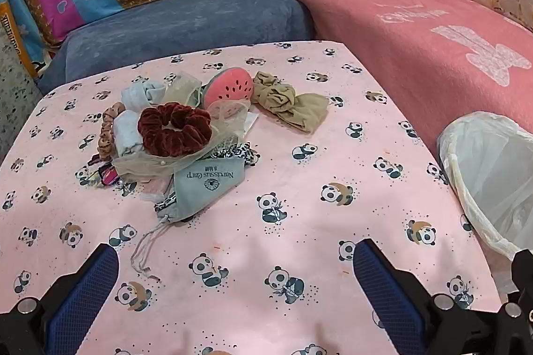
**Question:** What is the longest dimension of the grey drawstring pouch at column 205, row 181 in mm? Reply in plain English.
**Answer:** The physical length of the grey drawstring pouch at column 205, row 181 comes to roughly 106 millimetres.

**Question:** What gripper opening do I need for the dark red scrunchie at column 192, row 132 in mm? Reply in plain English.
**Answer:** To grasp the dark red scrunchie at column 192, row 132, the gripper must open about 77 millimetres.

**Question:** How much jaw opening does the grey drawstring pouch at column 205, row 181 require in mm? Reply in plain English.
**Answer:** Edge to edge, the grey drawstring pouch at column 205, row 181 spans 45 millimetres.

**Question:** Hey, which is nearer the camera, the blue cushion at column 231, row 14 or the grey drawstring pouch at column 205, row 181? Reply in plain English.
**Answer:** The blue cushion at column 231, row 14 and the grey drawstring pouch at column 205, row 181 differ in depth, and the closer of them is the grey drawstring pouch.

